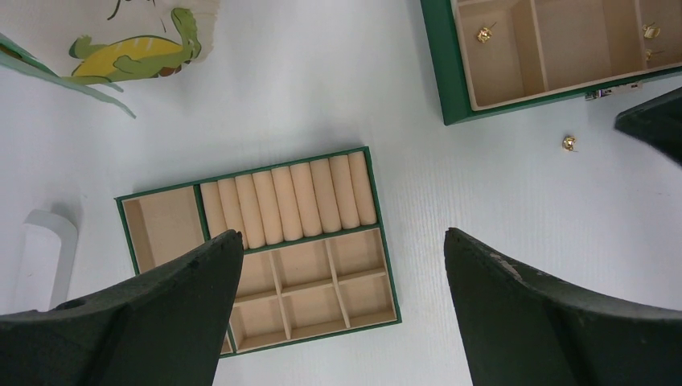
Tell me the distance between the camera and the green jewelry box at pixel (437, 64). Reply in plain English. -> The distance from the camera to the green jewelry box at pixel (437, 64) is 29 cm.
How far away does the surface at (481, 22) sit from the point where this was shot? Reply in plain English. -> The estimated depth of the surface at (481, 22) from the camera is 30 cm.
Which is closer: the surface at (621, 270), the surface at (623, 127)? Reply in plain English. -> Between the surface at (621, 270) and the surface at (623, 127), the lens is nearest to the surface at (623, 127).
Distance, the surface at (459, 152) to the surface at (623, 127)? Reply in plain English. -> A straight line from the surface at (459, 152) to the surface at (623, 127) would be 12 cm long.
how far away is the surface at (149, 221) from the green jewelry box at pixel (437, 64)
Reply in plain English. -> The Euclidean distance from the green jewelry box at pixel (437, 64) to the surface at (149, 221) measures 28 cm.
